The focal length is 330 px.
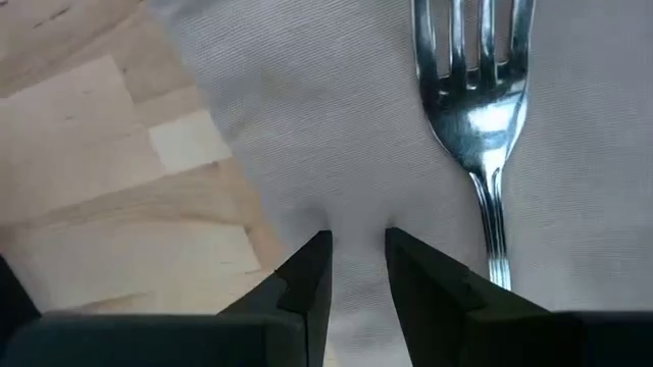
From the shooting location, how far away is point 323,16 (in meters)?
0.094

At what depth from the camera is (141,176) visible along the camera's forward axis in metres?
0.124

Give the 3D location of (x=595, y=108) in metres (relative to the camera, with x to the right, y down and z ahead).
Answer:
(0.075, -0.022, 0.092)

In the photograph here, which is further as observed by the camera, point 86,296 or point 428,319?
point 86,296

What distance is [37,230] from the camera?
0.467ft

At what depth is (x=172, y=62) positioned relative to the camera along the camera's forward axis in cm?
10.6

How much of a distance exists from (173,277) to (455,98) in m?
0.129

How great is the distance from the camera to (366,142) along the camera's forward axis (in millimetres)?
105

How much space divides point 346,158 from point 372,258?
3.8 centimetres

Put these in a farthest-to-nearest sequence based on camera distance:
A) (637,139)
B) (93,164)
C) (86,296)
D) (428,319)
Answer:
(86,296) → (93,164) → (637,139) → (428,319)

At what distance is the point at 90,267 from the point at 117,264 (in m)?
0.015

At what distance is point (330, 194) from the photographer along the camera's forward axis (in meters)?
0.113

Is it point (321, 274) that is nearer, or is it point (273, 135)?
point (321, 274)

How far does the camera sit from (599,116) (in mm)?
93

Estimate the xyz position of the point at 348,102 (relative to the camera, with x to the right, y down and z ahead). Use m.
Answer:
(0.006, -0.026, 0.102)

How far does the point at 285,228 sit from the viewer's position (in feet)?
0.395

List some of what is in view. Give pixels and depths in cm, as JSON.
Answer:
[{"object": "beige napkin", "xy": [305, 121], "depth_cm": 10.6}, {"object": "fork", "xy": [474, 112], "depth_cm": 9.4}]

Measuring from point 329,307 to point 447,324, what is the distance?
0.037 m
